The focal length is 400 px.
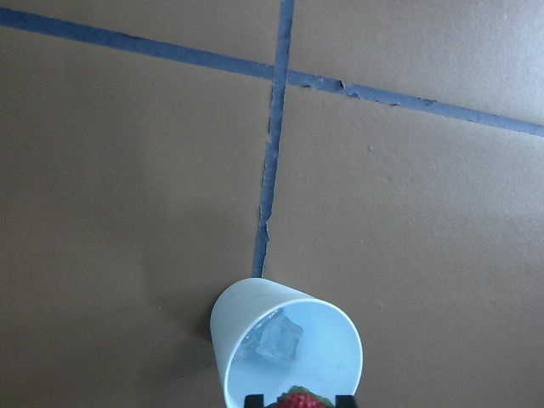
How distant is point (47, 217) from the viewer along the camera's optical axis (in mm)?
229

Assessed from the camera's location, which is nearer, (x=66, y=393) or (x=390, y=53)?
(x=66, y=393)

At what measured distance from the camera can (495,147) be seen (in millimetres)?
346

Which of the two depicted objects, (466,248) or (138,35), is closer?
(138,35)

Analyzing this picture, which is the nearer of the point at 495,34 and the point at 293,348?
the point at 293,348

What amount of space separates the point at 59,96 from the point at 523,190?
381 mm

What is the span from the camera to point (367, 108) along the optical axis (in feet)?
0.976

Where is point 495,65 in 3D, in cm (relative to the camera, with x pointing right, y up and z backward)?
(19.2, 12.1, -33.8)

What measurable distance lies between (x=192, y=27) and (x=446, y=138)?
8.53 inches

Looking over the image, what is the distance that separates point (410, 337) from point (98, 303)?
24.4 centimetres

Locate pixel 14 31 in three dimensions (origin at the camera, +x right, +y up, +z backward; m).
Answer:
(-0.142, 0.096, -0.216)

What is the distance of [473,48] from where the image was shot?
329 millimetres

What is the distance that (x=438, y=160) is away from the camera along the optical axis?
1.066ft

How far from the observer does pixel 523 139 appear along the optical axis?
357mm

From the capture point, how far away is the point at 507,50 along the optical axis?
342mm

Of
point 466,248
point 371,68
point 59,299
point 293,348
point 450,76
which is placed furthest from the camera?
point 466,248

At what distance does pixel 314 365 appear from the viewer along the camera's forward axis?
0.240 m

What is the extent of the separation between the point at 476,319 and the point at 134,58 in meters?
0.348

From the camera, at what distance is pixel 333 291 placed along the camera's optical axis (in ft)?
0.987

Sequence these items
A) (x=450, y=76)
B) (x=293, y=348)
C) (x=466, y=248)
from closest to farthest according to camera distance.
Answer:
(x=293, y=348), (x=450, y=76), (x=466, y=248)

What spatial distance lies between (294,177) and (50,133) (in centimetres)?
15.5

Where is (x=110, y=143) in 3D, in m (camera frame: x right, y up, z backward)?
(-0.097, 0.038, -0.237)

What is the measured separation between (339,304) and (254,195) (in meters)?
0.110
